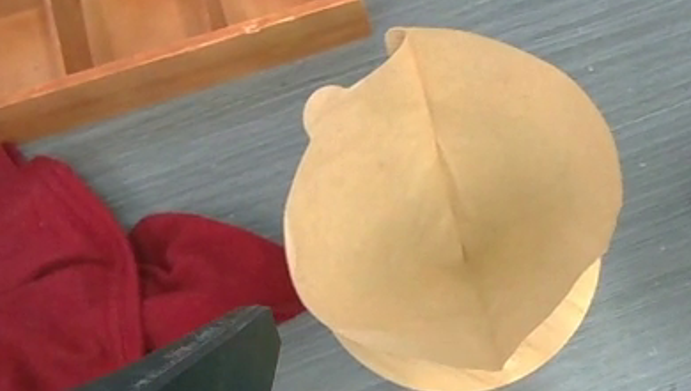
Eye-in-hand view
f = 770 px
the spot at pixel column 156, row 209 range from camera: 49.3 centimetres
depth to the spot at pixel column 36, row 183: 47.7 centimetres
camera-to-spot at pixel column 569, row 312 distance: 29.3 centimetres
